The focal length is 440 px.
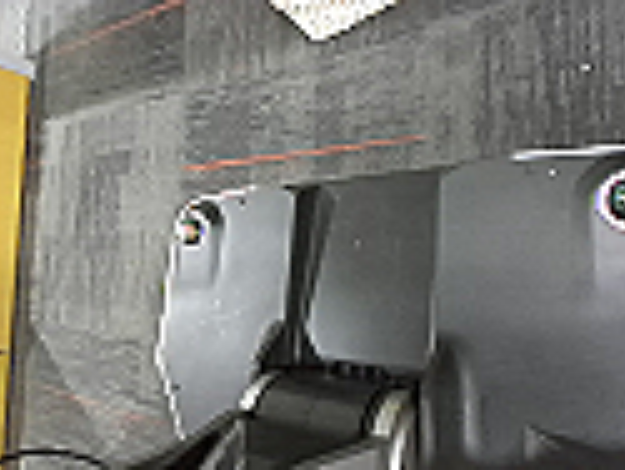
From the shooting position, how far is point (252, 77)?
3.225 ft

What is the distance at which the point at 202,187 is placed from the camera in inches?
41.08

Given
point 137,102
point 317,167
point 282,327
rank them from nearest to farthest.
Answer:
point 282,327, point 317,167, point 137,102

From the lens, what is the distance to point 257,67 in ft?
3.21

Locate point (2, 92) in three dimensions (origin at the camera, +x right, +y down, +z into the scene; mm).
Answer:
(-1020, -469, 1421)

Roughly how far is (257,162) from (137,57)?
55.0 centimetres

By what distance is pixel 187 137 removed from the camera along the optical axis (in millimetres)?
1079

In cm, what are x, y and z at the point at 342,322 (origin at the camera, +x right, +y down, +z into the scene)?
(3.8, 11.1, 55.4)

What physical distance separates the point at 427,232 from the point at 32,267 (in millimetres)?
1391

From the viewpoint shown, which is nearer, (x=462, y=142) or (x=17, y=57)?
(x=462, y=142)

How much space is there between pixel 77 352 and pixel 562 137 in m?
1.31

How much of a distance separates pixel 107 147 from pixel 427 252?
1.07 m

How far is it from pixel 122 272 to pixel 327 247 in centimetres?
79.7

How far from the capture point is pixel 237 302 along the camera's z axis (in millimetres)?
597

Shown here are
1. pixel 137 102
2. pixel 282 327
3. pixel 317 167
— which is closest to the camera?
pixel 282 327

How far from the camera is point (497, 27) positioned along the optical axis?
717 mm

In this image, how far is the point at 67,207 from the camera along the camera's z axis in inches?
52.40

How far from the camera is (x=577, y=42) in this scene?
0.66 meters

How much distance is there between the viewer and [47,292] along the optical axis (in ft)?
4.45

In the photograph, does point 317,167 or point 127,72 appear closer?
point 317,167

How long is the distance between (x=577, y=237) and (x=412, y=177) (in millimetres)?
197

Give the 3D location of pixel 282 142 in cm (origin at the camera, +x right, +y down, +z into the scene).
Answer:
(-6.4, -19.7, 93.0)

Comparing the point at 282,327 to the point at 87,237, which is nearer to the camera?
the point at 282,327
